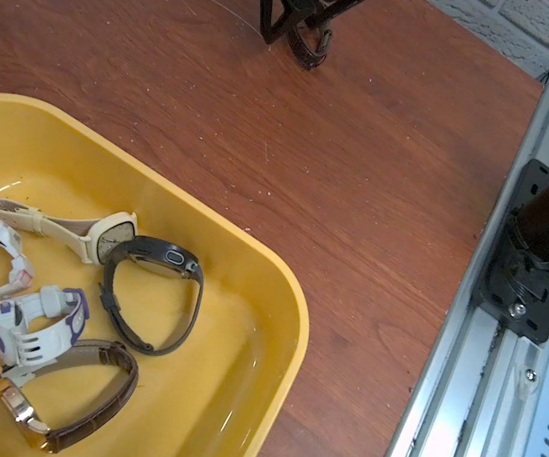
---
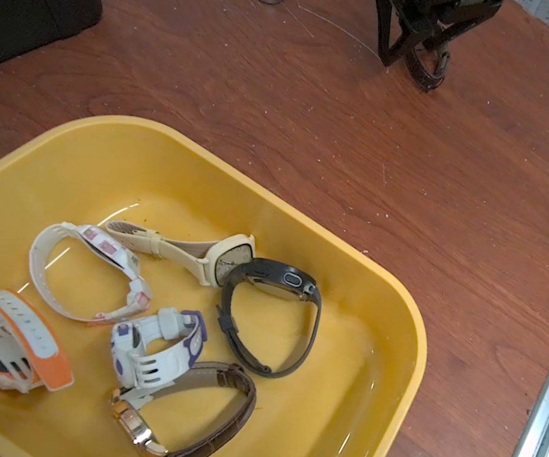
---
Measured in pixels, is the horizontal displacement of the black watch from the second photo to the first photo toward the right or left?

Left.

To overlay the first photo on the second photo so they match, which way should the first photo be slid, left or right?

Right.

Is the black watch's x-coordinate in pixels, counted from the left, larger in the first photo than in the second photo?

No.

